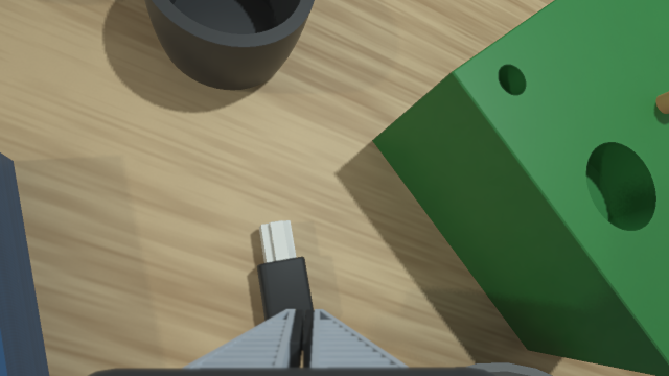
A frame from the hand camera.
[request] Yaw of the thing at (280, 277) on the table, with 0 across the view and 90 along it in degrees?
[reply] 79
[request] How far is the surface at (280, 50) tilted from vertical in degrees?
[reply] 2
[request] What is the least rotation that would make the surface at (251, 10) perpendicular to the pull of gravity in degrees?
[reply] 0
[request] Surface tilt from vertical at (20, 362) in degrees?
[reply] 0
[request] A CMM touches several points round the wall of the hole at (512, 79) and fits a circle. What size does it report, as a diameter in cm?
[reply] 1.1
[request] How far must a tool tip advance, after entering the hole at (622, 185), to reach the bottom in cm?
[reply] 1.8
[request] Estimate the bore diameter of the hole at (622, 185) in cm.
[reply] 3.2
